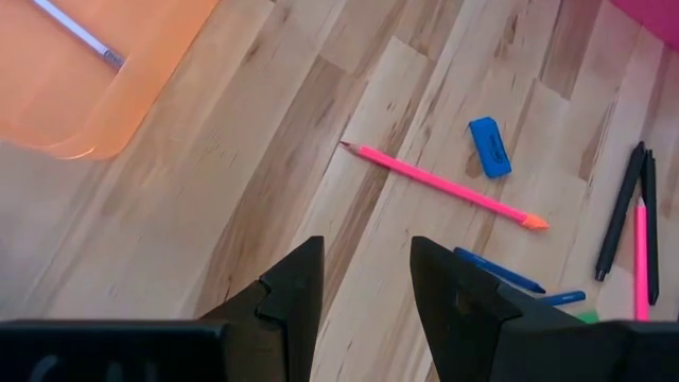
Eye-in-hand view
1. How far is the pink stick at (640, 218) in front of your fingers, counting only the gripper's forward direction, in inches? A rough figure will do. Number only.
8
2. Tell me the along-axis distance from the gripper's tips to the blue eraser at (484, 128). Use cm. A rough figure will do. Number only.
19
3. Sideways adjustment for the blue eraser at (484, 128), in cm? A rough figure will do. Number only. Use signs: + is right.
+11
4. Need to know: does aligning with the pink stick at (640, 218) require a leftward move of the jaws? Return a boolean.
false
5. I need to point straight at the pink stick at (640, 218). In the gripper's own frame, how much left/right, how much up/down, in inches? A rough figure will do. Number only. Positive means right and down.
(+11, +3)
